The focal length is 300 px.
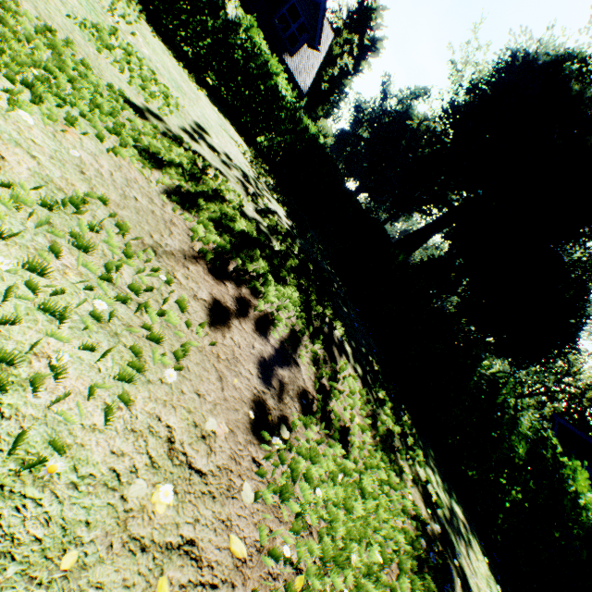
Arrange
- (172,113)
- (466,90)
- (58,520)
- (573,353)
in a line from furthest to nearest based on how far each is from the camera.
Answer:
(573,353) → (466,90) → (172,113) → (58,520)

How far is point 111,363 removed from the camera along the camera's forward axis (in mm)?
1538

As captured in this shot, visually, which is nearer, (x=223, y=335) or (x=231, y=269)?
(x=223, y=335)

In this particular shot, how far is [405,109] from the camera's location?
54.0 meters

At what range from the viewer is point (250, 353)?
2.82 metres

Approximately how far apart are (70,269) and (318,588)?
2312mm

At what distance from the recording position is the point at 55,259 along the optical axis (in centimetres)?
164

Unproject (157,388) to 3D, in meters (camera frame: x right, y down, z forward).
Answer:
(-0.78, 0.52, 1.67)

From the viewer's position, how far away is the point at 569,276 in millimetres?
36844

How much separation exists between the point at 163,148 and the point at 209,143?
2.38 m

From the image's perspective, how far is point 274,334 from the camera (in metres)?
3.47

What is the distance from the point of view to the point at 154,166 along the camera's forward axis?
3350mm

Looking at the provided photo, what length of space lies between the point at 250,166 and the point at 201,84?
3.77 m

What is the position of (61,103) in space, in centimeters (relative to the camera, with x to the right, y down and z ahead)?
(-211, -173, 266)

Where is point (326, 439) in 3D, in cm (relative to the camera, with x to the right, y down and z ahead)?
(31, 144, 297)

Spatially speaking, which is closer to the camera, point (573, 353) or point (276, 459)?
point (276, 459)

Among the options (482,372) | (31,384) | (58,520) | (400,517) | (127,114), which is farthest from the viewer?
(482,372)

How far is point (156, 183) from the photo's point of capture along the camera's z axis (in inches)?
127

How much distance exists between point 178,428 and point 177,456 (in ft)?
0.47

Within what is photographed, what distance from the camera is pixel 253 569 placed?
1462 millimetres

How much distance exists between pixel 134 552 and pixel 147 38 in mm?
9082

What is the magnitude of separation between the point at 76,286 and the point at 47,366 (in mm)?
516

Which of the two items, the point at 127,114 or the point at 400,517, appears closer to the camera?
the point at 400,517
